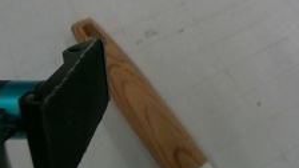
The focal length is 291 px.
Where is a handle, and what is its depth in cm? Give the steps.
Pixel: (147, 108)
Endpoints: (121, 111), (153, 87)
Apparent size = sqrt((153 - 121)^2 + (111 - 87)^2) = 40 px
Physical size ≈ 2.1 cm
Depth = focal length * physical size / apparent size = 291 * 2.1 / 40 = 15.3 cm
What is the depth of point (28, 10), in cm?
20.6
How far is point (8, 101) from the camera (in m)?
0.071
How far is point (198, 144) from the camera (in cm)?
16.1
